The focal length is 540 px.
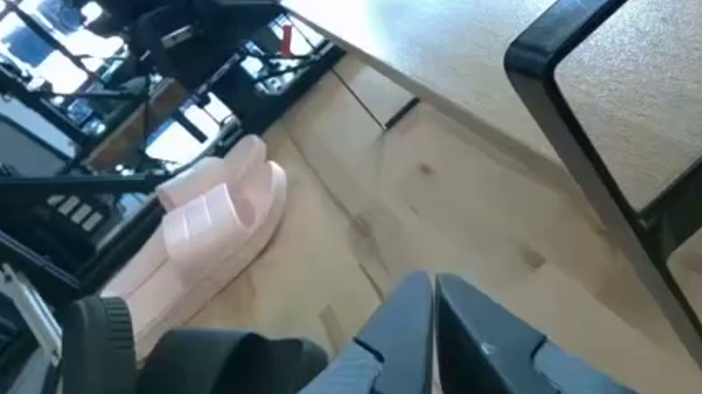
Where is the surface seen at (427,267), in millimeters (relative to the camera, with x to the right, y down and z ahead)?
(48, 44, 331)

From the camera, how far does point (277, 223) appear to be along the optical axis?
510mm

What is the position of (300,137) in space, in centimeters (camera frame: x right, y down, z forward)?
(-5.5, -6.6, 61.2)

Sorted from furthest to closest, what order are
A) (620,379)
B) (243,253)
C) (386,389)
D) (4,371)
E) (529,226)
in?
(4,371) → (243,253) → (529,226) → (620,379) → (386,389)

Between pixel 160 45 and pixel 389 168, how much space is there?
0.902ft

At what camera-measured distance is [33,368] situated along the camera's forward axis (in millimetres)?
699

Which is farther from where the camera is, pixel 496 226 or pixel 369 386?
pixel 496 226

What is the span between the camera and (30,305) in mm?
702

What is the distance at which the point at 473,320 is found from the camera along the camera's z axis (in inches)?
3.17

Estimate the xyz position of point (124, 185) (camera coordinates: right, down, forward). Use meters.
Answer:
(-0.310, -0.016, 0.766)

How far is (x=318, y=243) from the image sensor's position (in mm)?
434

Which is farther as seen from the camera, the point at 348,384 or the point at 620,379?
the point at 620,379

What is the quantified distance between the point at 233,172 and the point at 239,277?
157 mm

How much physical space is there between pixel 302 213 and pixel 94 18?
0.301m

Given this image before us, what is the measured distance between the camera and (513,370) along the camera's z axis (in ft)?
0.214

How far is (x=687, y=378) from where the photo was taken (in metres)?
0.193

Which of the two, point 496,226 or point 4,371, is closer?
point 496,226

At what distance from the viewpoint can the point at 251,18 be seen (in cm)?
57.1

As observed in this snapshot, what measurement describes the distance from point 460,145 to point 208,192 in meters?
0.290

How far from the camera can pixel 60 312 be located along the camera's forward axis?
0.757m

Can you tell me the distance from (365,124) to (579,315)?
32.8 centimetres

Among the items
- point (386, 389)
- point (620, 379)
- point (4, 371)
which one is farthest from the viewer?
point (4, 371)

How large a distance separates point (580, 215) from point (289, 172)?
34.4 cm
